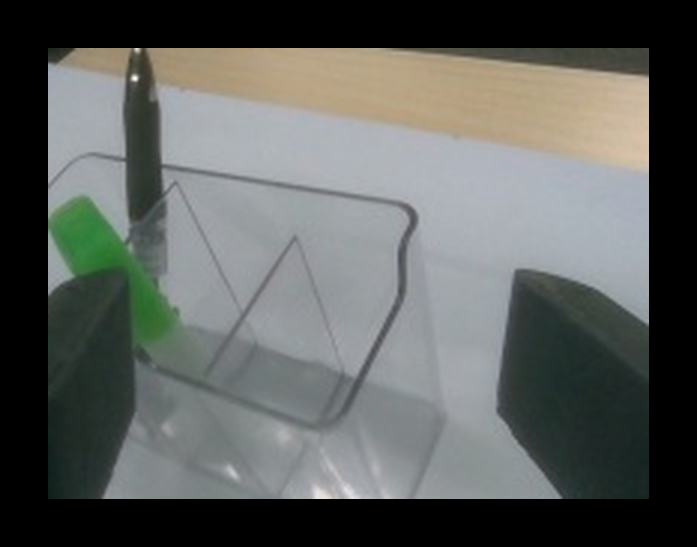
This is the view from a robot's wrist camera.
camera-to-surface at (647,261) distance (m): 0.274
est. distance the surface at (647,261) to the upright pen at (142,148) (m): 0.200
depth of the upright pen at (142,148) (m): 0.194
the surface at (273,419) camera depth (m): 0.157
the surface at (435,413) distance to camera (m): 0.232
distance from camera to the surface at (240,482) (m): 0.231
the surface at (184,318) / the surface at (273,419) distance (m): 0.071
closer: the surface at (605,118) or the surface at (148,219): surface at (148,219)
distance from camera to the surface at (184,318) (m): 0.214
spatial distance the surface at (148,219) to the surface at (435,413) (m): 0.119
